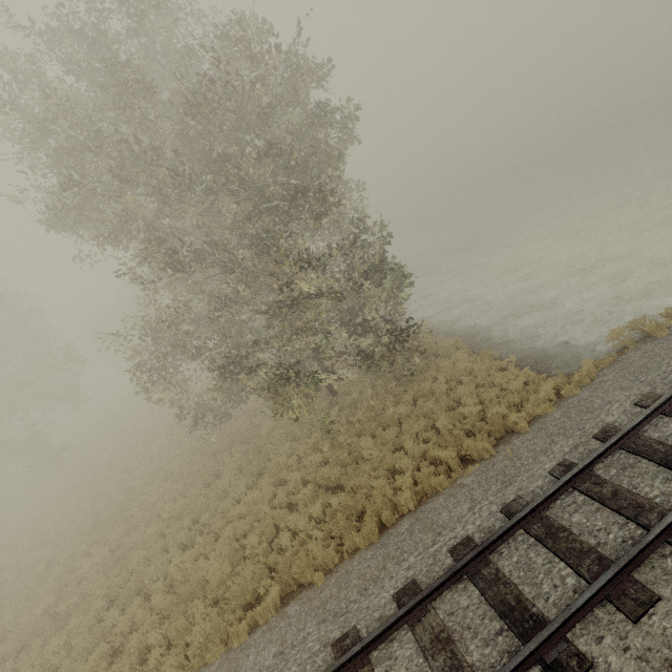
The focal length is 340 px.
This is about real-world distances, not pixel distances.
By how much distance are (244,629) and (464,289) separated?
70.5 ft

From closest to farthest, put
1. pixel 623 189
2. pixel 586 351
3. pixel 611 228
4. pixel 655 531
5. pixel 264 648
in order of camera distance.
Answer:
pixel 655 531
pixel 264 648
pixel 586 351
pixel 611 228
pixel 623 189

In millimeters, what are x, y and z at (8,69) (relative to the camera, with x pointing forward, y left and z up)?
(9445, 9194, 7482)

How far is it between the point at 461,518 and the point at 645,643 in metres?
3.26

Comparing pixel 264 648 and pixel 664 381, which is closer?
pixel 264 648

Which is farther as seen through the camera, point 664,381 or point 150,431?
point 150,431

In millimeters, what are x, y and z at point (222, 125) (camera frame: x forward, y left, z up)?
(10016, 3396, 6275)

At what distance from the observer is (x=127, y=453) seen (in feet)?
73.3

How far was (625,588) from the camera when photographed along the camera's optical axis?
5090mm

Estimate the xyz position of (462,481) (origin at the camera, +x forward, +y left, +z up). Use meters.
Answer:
(8.50, -3.20, -3.68)

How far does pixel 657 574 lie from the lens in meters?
5.11

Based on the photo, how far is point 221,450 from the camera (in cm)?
1733

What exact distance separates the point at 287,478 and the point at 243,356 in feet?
15.0

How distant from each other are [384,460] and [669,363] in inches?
315

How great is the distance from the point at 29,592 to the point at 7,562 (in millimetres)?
4264

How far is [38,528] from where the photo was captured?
18.1 meters

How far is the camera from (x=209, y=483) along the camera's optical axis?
14688 mm

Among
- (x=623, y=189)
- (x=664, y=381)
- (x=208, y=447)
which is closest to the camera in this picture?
(x=664, y=381)

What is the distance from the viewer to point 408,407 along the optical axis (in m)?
12.5

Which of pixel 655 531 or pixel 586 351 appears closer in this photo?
pixel 655 531

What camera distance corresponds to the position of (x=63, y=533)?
16297 mm

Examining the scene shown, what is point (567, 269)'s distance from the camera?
18.8 metres

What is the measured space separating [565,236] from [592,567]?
24790 mm
